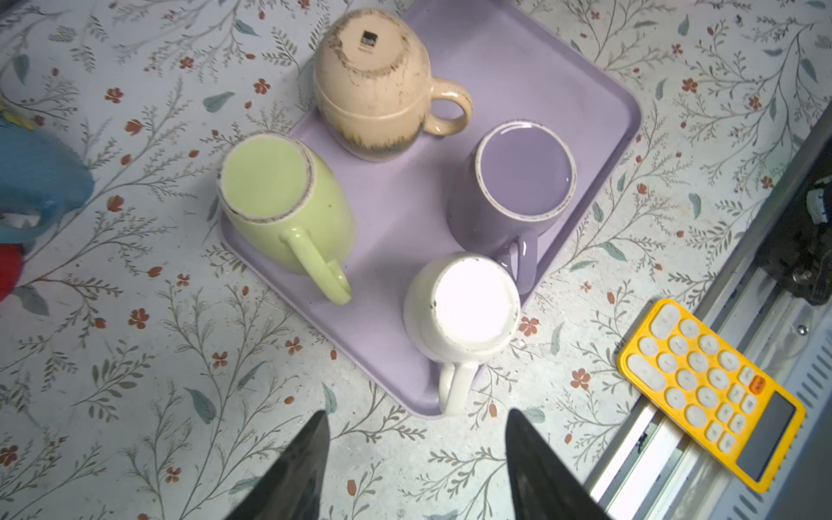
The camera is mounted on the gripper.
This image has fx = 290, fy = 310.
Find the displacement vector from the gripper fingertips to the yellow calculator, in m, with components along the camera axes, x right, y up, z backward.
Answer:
(0.267, -0.061, -0.163)
